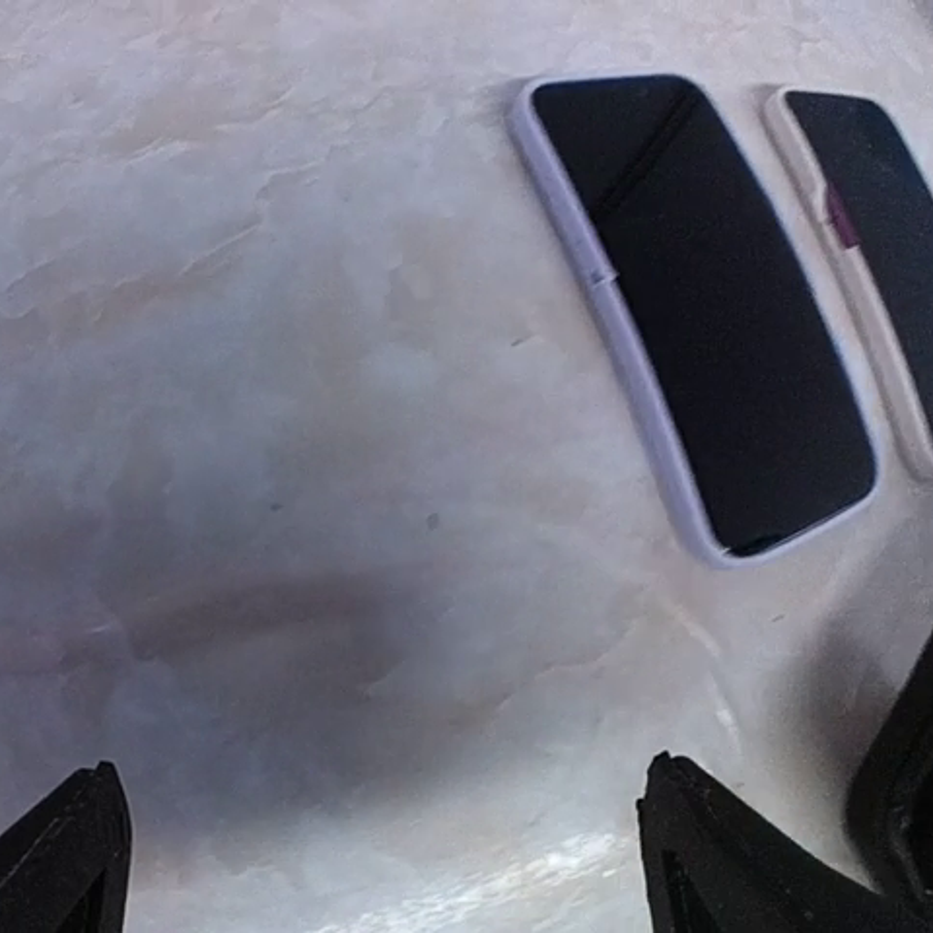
1. In the left-right direction, how far is the phone located at x=753, y=428 from the fingers (metres)? Count right as positive.
+0.100
2. Let me know the depth of the phone located at x=753, y=428. Report lengths in metres.
0.164
3. How far do you have to raise or lower the gripper, in its own frame, to point straight at the phone located at x=753, y=428 (metres)? Count down as positive.
-0.024
